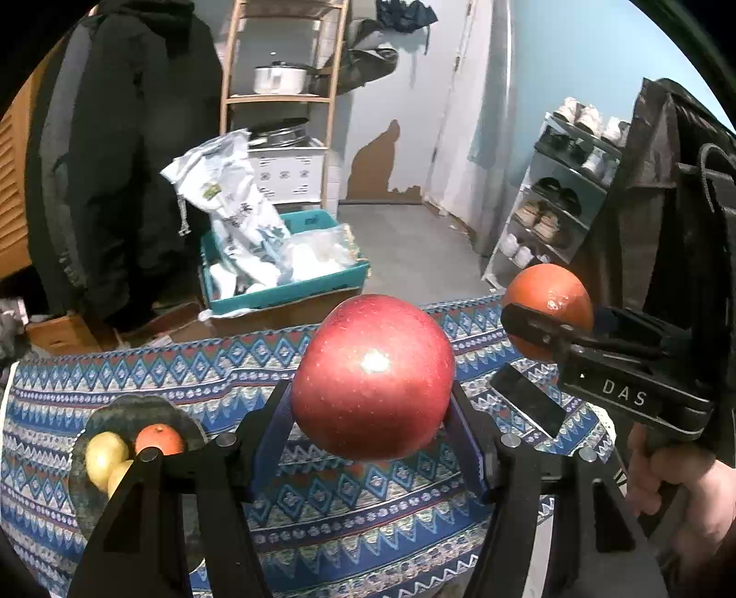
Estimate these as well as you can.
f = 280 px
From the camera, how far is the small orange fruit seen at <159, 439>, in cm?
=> 23.4 centimeters.
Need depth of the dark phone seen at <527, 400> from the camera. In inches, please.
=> 15.9 inches.
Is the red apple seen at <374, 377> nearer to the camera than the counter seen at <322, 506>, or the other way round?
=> The red apple.
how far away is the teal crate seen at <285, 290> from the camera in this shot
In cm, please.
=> 53.9 centimeters.
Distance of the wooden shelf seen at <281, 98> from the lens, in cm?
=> 55.0 centimeters.
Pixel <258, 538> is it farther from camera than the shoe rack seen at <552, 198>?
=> Nope.
